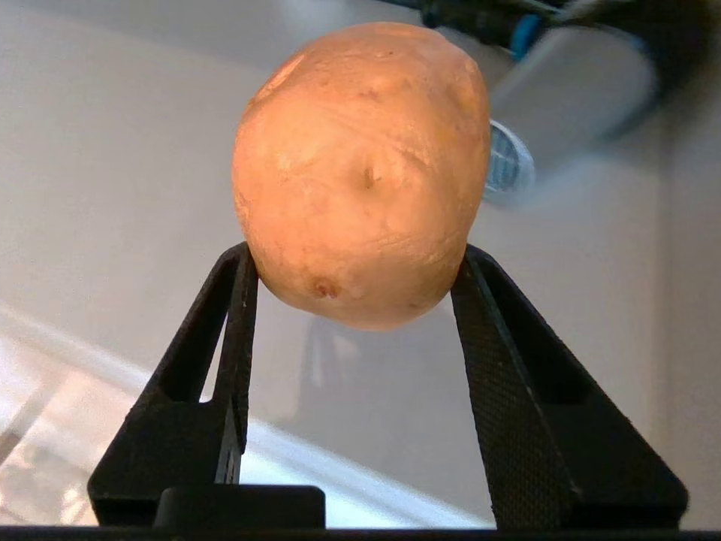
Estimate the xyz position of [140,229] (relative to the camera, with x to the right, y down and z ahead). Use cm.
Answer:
(-13.0, -2.4, 27.4)

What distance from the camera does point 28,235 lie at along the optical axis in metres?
0.270

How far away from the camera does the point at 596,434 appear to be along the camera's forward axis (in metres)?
0.071

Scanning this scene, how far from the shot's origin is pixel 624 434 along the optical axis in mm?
72

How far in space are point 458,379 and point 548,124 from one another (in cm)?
15.5

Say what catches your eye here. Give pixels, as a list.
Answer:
- potato [359, 173]

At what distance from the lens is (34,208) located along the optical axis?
0.923 ft

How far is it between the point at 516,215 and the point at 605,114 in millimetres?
79

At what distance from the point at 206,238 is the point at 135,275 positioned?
44 mm

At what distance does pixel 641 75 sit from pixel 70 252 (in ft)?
1.150

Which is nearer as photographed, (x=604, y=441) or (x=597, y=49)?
(x=604, y=441)

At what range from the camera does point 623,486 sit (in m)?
0.065

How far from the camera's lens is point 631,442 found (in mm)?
71

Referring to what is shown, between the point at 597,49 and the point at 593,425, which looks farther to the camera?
the point at 597,49

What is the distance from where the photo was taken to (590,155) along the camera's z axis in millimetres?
322

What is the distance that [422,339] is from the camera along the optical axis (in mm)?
241

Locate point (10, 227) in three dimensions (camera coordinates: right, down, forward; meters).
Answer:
(-0.212, -0.026, 0.273)

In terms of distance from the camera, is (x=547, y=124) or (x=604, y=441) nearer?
(x=604, y=441)
